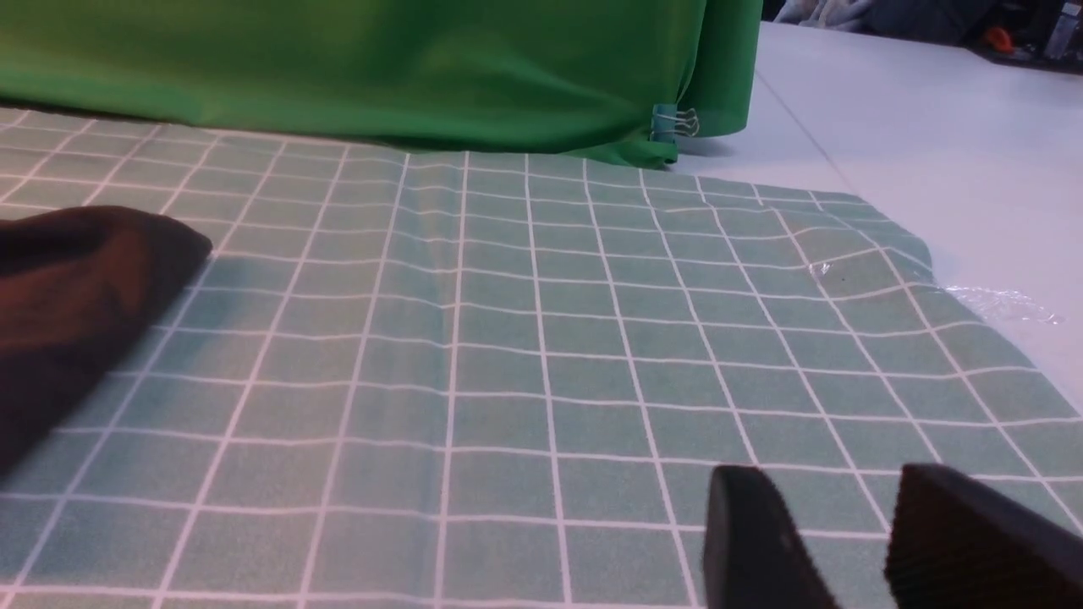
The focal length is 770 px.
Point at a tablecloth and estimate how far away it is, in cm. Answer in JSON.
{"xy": [888, 255], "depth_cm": 57.3}
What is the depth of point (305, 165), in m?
0.59
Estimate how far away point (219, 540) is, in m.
0.30
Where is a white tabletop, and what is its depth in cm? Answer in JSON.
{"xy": [931, 128], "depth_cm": 87.4}
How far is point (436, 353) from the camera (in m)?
0.42
